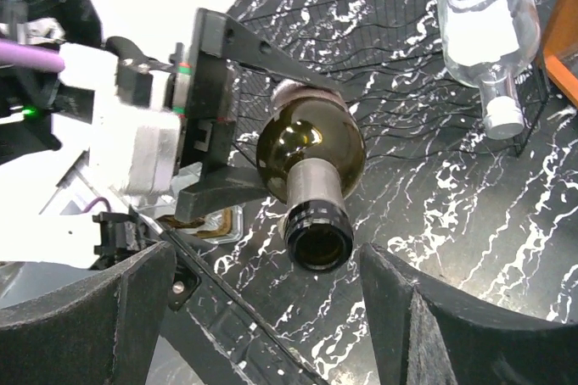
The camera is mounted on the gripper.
Query: If a scanner moves across this frame left to right, which of the dark bottle @ <309, 146> or the labelled bottle @ <489, 27> gets scanned earlier?
Result: The dark bottle
Query: Reading this photo left to right like a line of text, which comes first, the labelled bottle @ <489, 27> or the dark bottle @ <309, 146>?
Result: The dark bottle
Query: Suppose the image is mirrored top-to-bottom; is the dark bottle @ <309, 146> then positioned lower in it than the labelled bottle @ <489, 27>?
Result: No
